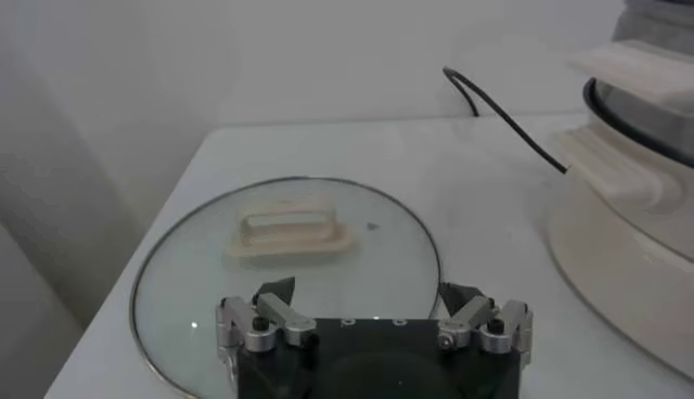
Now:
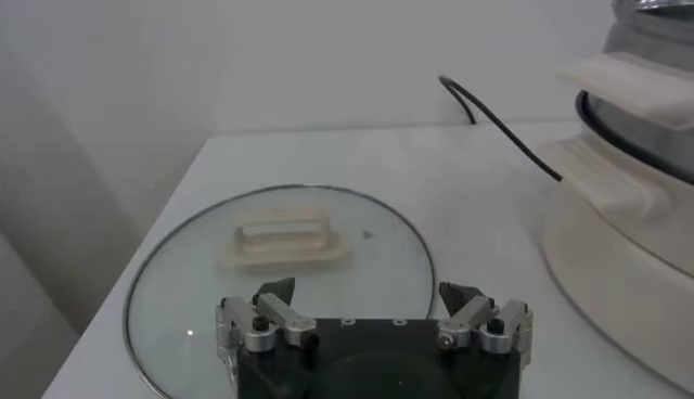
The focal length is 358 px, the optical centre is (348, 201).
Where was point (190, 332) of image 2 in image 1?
[194, 324]
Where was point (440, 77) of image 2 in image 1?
[444, 69]
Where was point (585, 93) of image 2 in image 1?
[592, 83]
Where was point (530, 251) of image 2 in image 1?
[535, 242]
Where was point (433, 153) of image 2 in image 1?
[436, 145]
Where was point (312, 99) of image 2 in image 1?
[315, 91]
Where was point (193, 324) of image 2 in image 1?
[197, 317]
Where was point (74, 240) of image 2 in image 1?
[76, 233]
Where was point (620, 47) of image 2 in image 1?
[631, 34]
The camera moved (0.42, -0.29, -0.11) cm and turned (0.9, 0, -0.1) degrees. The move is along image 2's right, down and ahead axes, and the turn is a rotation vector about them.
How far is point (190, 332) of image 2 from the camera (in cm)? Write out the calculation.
Match in image 1: (194, 324)
Lens distortion: small
Corrected for the turn = (194, 324) rotated by (-0.9, 0, 0.1) degrees = (193, 330)
Disparity in x = 193 − 190 = 3 px, too small to triangulate
Depth by eye ≈ 27.8 cm
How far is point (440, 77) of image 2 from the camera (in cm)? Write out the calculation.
Match in image 1: (444, 69)
Lens distortion: small
Corrected for the turn = (444, 69) rotated by (-0.9, 0, 0.1) degrees = (444, 76)
Disparity in x = 444 − 440 = 4 px, too small to triangulate
Depth by eye ≈ 54.6 cm
